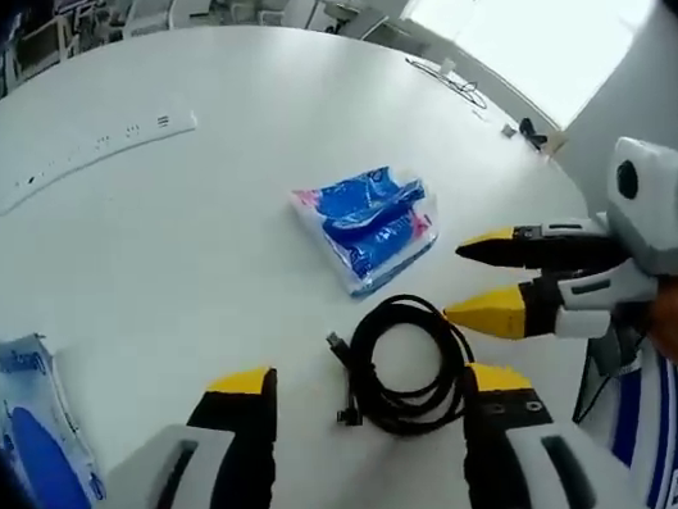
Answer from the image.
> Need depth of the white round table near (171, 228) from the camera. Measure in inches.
Around 7.4 inches.
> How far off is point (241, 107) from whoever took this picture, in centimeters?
Depth: 30.9 centimeters.
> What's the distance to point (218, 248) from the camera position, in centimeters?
Roughly 19.7 centimeters.
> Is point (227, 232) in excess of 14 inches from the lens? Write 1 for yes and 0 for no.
0
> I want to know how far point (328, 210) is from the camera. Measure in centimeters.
25.1 centimeters.
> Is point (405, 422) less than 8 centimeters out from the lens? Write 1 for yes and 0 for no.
0
